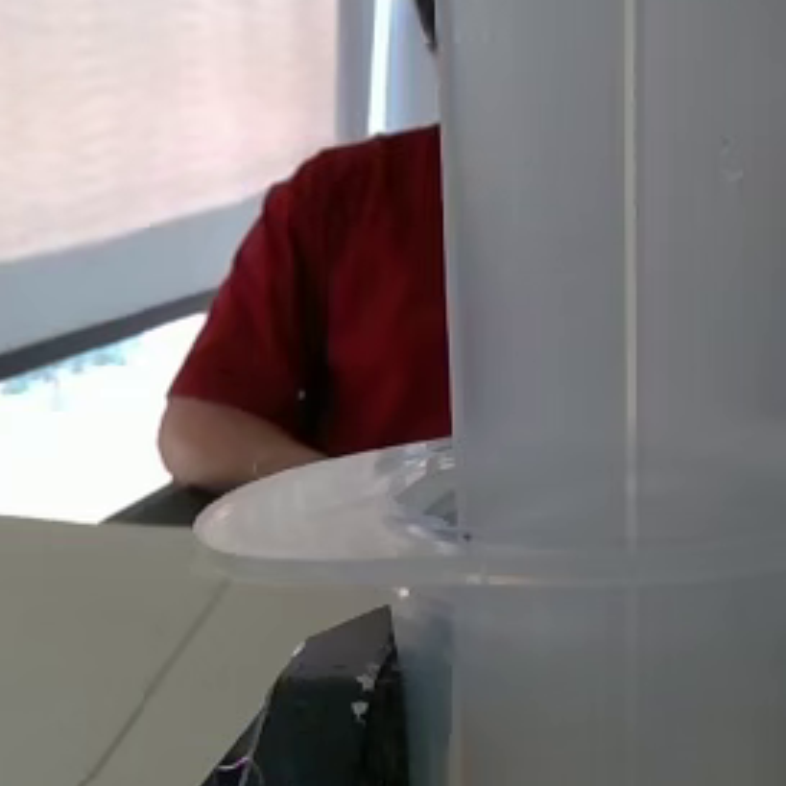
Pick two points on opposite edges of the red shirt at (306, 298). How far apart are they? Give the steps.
Real size: about 25.0 cm
Edge pixels: (301, 170), (312, 446)
Apparent size = sqrt((312 - 301)^2 + (446 - 170)^2) = 276 px
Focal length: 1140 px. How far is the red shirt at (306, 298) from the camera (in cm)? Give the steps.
Depth = focal length * real size / apparent size = 1140 * 25.0 / 276 = 103.3 cm
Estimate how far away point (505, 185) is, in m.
0.079
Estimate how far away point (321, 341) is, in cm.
104.6
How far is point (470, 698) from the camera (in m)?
0.085
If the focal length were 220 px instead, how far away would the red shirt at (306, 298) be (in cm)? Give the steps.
Depth = focal length * real size / apparent size = 220 * 25.0 / 276 = 19.9 cm
